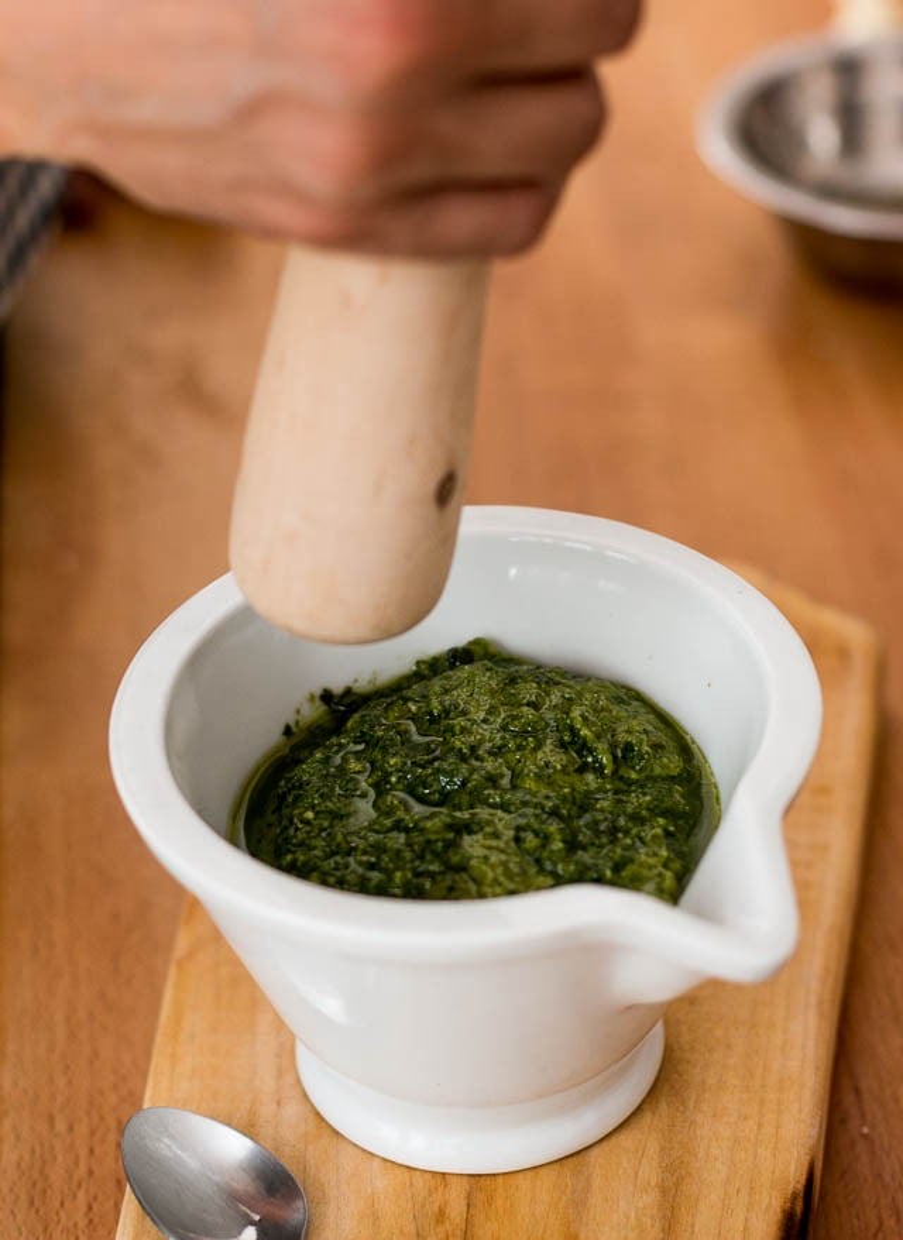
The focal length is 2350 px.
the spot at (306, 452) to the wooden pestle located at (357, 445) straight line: 0.01 m
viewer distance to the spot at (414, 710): 0.54 m
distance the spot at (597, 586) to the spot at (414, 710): 0.05 m
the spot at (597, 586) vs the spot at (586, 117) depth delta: 0.15 m
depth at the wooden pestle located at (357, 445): 0.45 m
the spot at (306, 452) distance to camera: 0.45 m
